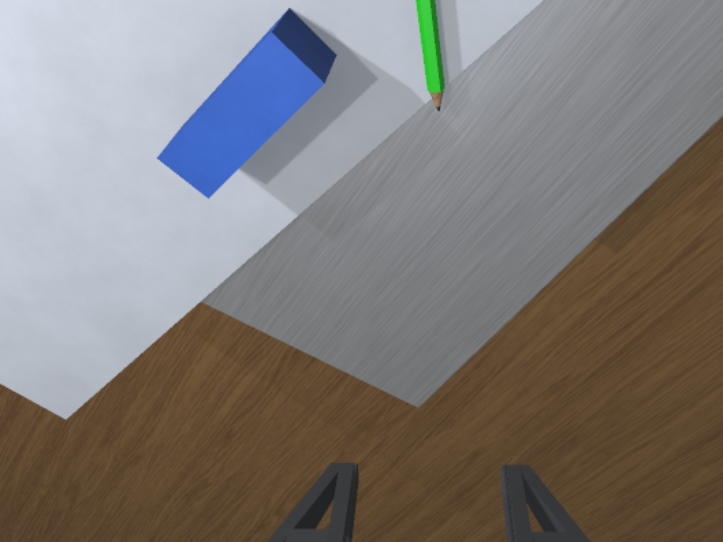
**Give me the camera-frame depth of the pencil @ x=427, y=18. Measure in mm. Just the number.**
344

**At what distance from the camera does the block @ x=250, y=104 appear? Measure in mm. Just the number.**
348

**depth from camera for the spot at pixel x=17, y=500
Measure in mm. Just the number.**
2064

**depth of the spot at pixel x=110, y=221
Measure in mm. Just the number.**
462

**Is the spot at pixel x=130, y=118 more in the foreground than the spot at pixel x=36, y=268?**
yes

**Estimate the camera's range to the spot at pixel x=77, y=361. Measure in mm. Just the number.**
550

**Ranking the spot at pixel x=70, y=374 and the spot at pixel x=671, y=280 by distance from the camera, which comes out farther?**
spot at pixel x=671, y=280

